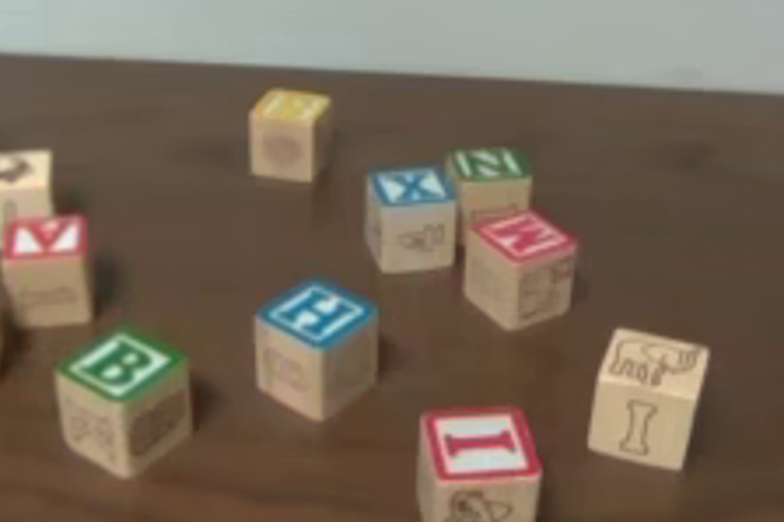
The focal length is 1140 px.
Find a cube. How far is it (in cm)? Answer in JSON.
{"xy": [316, 320], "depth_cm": 37.0}
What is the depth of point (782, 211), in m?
0.49
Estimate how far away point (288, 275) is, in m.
0.45
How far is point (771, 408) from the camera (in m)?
0.38
